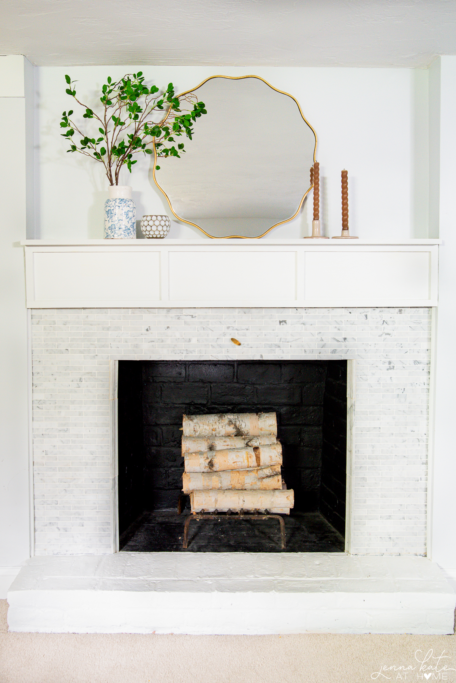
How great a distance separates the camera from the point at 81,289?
1.95 metres

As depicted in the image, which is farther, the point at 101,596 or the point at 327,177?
the point at 327,177

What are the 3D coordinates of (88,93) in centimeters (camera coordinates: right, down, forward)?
(-66, -117, 205)

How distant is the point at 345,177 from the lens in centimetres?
193

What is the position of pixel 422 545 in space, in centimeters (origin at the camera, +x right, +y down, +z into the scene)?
(90, 95, 202)

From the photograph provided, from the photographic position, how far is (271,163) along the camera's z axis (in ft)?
6.77

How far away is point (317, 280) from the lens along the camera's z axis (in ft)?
6.40

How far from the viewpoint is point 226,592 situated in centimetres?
177

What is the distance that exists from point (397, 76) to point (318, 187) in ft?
2.30

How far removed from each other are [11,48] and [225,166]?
41.2 inches

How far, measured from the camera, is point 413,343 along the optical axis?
201cm

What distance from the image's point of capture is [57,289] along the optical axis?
1.96 metres

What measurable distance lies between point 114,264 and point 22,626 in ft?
5.15

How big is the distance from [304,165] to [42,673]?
7.75 feet

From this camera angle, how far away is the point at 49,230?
2092 millimetres

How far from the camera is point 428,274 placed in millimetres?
1964

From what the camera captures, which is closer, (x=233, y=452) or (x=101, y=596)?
(x=101, y=596)

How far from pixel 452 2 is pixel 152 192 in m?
1.39

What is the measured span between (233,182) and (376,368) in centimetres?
110

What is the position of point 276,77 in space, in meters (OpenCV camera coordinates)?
(0.23, -1.25, 2.05)
